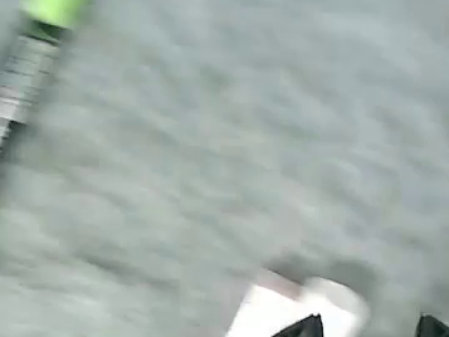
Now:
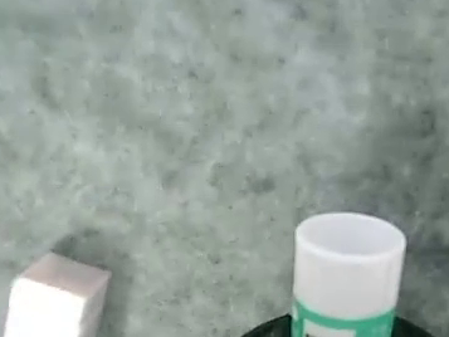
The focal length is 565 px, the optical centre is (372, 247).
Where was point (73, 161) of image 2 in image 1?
[301, 214]
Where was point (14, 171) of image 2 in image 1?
[261, 215]
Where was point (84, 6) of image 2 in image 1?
[334, 126]
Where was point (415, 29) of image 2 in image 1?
out of view
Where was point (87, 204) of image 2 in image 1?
[302, 240]
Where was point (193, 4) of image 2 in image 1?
[400, 134]
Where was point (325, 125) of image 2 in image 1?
out of view
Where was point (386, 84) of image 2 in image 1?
out of view
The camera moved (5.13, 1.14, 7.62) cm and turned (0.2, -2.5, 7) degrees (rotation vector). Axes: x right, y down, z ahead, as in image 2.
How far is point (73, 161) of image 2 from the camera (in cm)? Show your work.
Match in image 1: (301, 214)
Lens distortion: small
Corrected for the turn = (301, 214) rotated by (-0.2, 2.5, -7) degrees = (323, 223)
Disparity in x = 323 - 73 = 250 px
Pixels from centre = 323 - 372 = -49 px
Depth = (focal length * move right - pixels from centre * move ahead) / disparity = (565 * 5.13 - (-49) * 7.62) / 250 = (2898.45 - (-373.38)) / 250 = 3271.83 / 250 = 13.1 cm
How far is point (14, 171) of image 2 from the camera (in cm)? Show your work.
Match in image 1: (261, 215)
Lens distortion: small
Corrected for the turn = (261, 215) rotated by (-0.2, 2.5, -7) degrees = (283, 229)
Disparity in x = 283 - 14 = 269 px
Pixels from centre = 283 - 372 = -89 px
Depth = (focal length * move right - pixels from centre * move ahead) / disparity = (565 * 5.13 - (-89) * 7.62) / 269 = (2898.45 - (-678.18)) / 269 = 3576.63 / 269 = 13.3 cm
